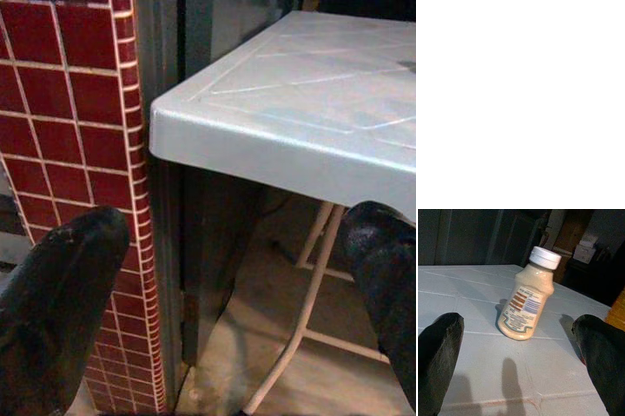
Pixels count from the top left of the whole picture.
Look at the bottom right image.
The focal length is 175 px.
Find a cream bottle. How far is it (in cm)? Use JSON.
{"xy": [526, 306], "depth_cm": 24.4}
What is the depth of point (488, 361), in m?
0.22
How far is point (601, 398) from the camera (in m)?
0.08
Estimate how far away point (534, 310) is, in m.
0.25
